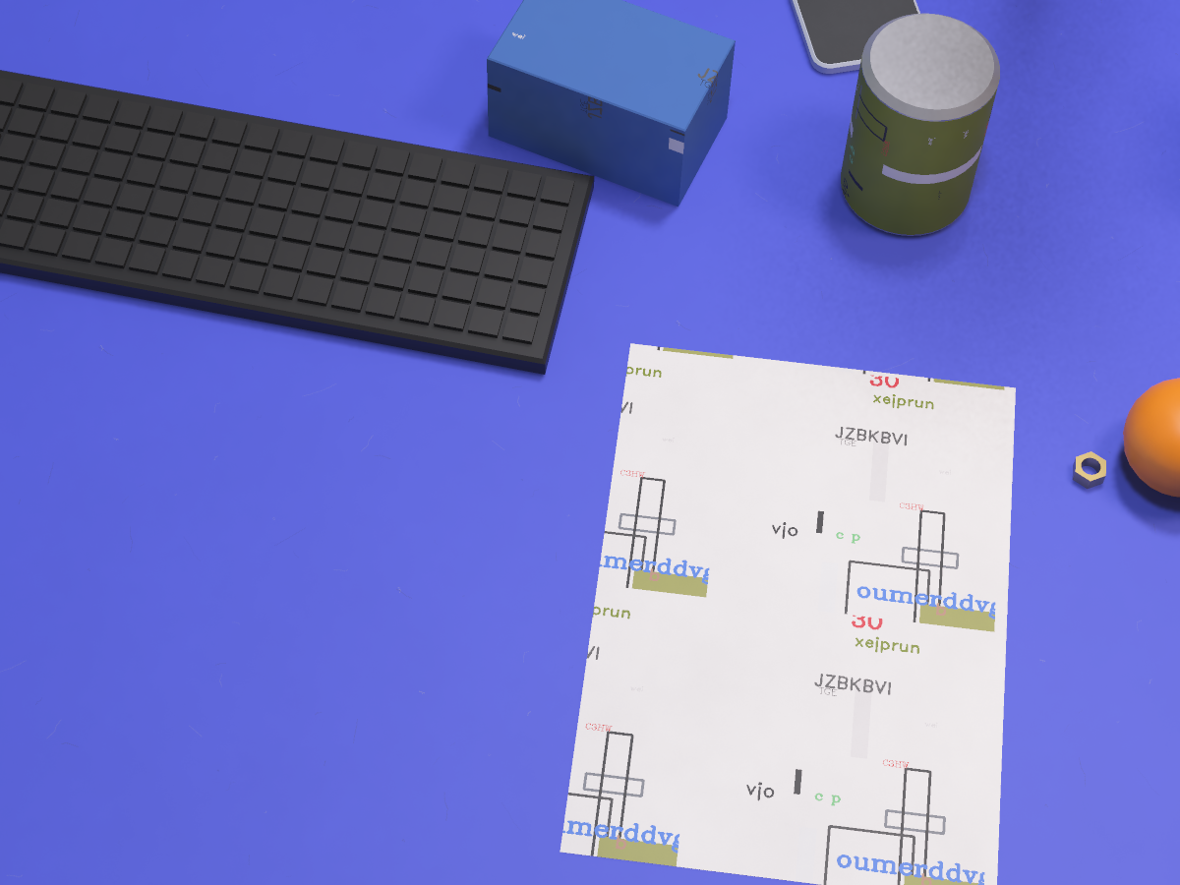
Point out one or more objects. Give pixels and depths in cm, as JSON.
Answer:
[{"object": "box", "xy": [611, 91], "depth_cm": 131.6}, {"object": "keyboard", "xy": [286, 221], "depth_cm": 133.4}]

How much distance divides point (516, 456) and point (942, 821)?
0.29m

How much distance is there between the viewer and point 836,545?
1.25 m

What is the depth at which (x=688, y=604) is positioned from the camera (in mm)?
1231

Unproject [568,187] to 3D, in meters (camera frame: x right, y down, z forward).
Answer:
(-0.012, -0.143, 1.347)

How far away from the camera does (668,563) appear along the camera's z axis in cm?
124.3

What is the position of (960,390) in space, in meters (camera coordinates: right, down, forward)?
(0.200, -0.028, 1.302)

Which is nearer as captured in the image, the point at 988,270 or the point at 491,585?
the point at 491,585

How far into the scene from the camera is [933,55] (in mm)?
1282

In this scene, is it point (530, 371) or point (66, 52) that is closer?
point (530, 371)

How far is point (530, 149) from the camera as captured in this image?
137.9 cm

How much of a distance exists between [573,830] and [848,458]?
0.26 metres

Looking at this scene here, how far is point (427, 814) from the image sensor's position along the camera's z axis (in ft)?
3.83

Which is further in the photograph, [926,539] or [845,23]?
[845,23]

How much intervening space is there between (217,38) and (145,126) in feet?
0.28

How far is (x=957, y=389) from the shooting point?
1302 mm

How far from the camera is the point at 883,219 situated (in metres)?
1.34

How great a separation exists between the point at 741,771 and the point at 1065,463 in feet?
0.83
